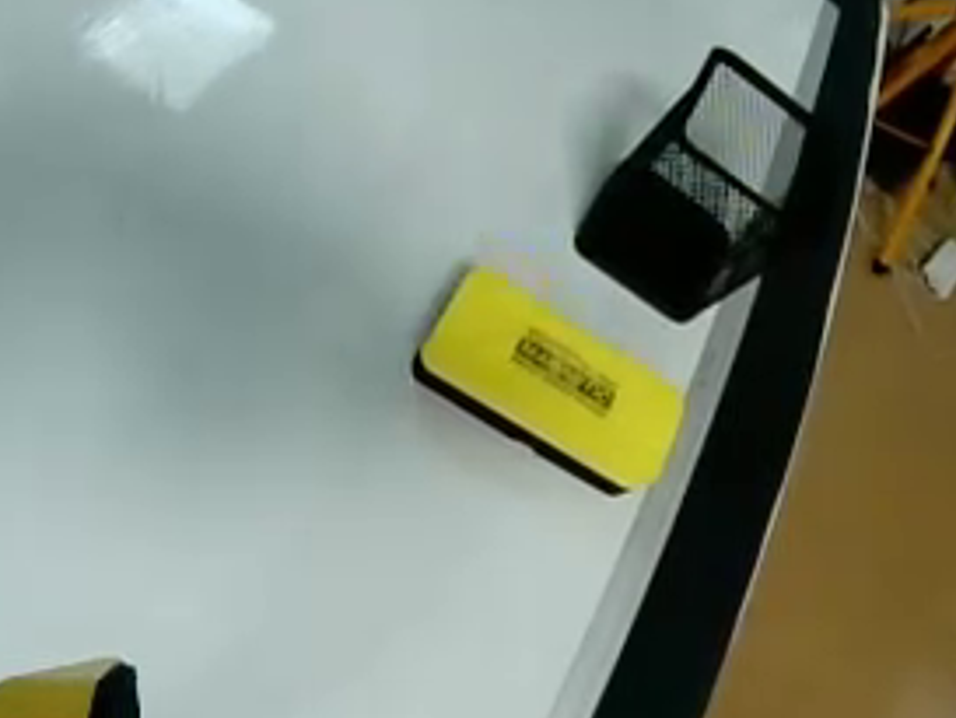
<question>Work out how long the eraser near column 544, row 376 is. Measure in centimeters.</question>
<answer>11.1</answer>
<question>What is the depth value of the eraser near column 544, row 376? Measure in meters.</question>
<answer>0.295</answer>
